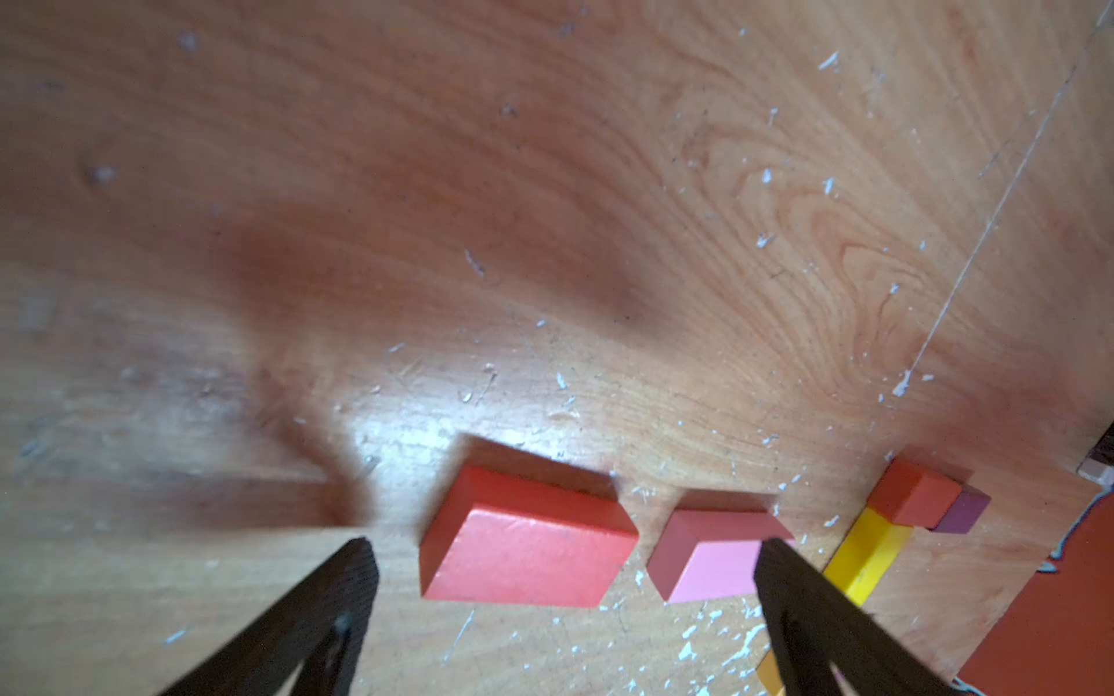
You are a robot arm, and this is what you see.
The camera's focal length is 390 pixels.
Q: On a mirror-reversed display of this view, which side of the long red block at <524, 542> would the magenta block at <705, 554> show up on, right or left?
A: left
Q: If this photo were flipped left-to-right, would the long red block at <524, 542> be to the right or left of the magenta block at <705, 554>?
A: right
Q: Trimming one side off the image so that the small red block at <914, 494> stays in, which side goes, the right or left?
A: left
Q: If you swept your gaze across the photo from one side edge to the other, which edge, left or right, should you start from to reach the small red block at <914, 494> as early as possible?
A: right
